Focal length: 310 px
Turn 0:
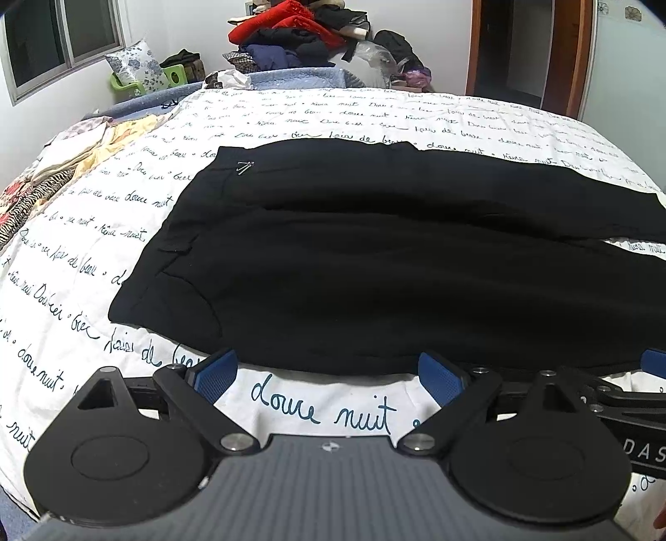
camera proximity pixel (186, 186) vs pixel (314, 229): Pixel (314, 229).
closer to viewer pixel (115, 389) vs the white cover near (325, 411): Pixel (115, 389).
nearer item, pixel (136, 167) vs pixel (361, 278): Pixel (361, 278).
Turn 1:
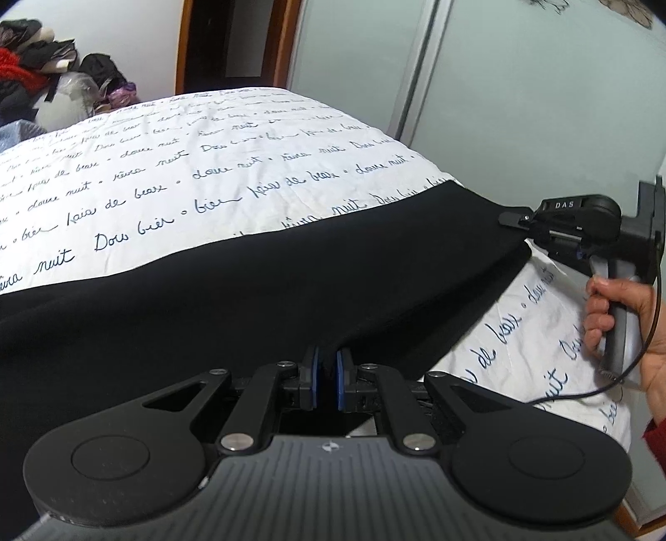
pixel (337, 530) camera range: 37 millimetres.
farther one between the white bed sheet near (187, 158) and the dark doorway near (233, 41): The dark doorway.
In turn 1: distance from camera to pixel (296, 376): 106 millimetres.
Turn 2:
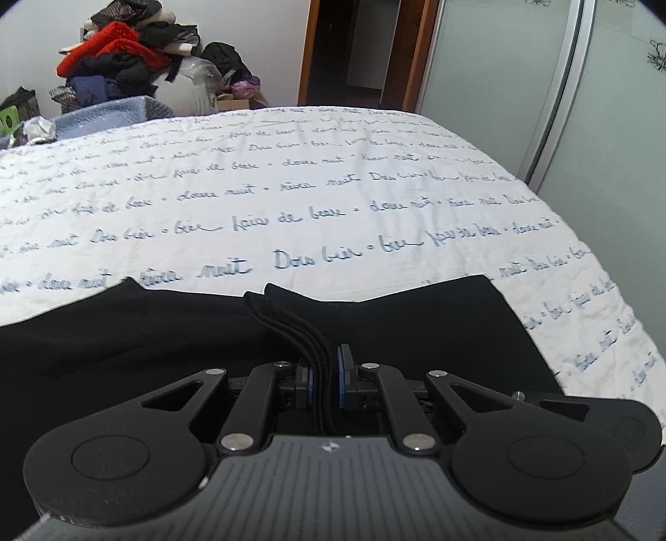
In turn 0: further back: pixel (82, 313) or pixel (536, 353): Pixel (82, 313).
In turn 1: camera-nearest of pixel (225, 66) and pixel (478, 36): Pixel (478, 36).
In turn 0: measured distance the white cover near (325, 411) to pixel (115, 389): 129 millimetres.
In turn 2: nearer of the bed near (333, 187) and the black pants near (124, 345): The black pants.
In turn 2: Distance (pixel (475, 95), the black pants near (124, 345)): 1269 millimetres.
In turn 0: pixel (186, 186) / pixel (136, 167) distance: 168 millimetres.
